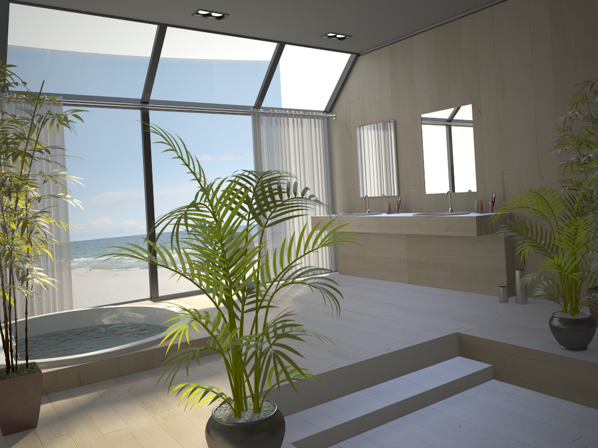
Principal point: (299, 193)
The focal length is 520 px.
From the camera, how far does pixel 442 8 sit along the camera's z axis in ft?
16.3

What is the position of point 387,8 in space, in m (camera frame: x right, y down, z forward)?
(0.83, -1.74, 4.87)

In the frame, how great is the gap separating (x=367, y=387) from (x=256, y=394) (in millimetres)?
1459

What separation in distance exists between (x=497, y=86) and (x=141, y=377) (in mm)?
3923

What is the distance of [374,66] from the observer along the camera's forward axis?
20.3ft

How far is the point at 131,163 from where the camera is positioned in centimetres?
1542

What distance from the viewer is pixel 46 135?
4.81 meters

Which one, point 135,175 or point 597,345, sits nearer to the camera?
point 597,345

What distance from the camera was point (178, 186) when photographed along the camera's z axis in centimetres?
1593

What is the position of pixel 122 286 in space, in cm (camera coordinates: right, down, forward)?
(-519, 276, 1520)

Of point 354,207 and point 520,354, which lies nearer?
point 520,354

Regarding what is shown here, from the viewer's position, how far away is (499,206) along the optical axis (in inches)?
193

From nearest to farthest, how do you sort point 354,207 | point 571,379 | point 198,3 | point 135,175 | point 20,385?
point 20,385, point 571,379, point 198,3, point 354,207, point 135,175

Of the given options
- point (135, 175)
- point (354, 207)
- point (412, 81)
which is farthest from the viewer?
point (135, 175)

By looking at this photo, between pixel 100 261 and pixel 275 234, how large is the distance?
34.0ft

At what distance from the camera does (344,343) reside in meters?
3.56

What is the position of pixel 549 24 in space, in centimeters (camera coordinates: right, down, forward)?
(215, -144, 442)

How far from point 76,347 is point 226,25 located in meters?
3.22

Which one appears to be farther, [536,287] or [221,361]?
[536,287]

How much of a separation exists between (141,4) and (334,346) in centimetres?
325

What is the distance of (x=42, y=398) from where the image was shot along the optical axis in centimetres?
283

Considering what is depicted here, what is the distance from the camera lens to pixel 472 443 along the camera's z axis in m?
2.61

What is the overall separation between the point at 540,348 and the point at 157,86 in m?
14.5
